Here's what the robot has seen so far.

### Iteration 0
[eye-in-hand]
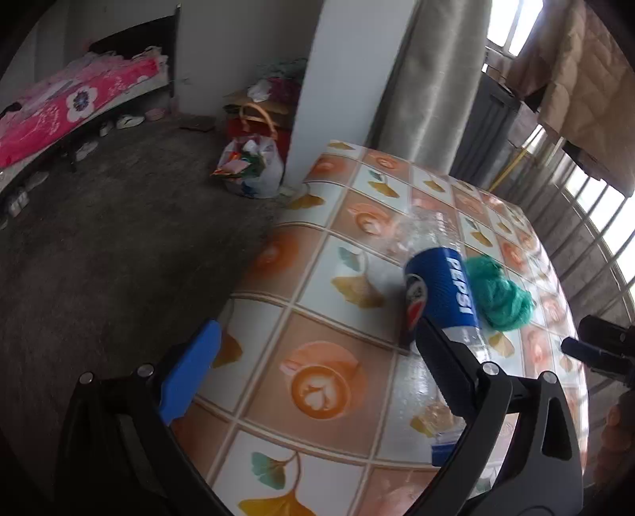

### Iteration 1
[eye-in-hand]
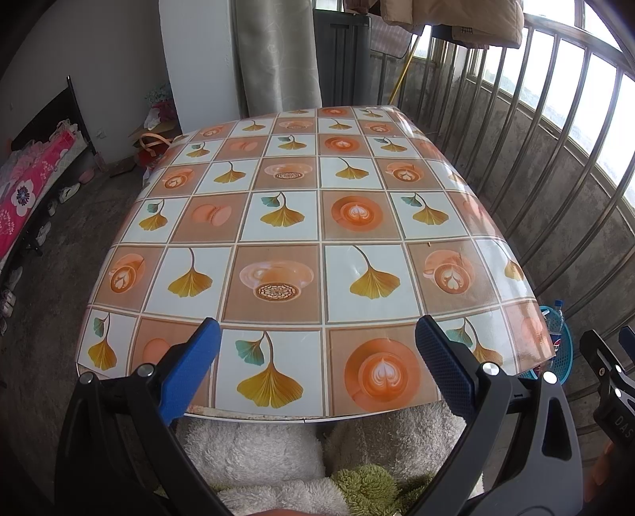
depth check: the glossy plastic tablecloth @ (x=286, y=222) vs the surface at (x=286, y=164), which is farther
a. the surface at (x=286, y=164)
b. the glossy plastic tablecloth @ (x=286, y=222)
a. the surface at (x=286, y=164)
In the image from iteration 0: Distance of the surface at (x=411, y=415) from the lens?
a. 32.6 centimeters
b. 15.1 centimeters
b. 15.1 centimeters
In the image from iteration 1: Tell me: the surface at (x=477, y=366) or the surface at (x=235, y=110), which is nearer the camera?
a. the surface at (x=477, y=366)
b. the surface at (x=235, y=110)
a. the surface at (x=477, y=366)
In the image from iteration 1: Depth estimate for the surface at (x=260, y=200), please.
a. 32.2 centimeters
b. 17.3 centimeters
a. 32.2 centimeters
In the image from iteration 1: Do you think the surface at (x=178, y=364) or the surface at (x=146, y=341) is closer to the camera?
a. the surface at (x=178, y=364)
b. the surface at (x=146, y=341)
a. the surface at (x=178, y=364)
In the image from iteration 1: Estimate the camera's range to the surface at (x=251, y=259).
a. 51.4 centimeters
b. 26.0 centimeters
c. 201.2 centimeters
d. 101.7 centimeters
b. 26.0 centimeters
